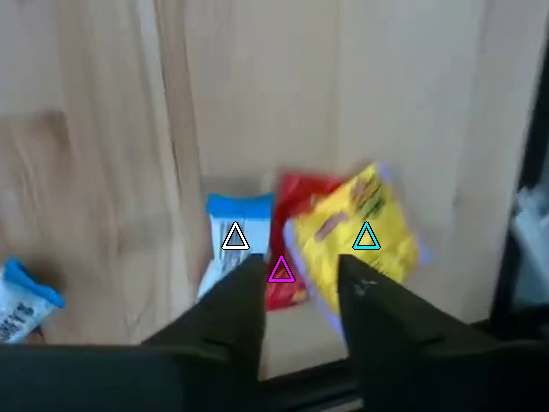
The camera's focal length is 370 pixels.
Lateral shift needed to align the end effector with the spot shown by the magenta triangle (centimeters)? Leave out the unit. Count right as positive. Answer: -0.4
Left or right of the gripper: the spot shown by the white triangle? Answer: left
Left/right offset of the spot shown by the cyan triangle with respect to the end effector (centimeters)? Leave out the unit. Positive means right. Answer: 4.4
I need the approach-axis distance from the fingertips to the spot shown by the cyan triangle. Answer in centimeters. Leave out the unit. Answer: 9.6
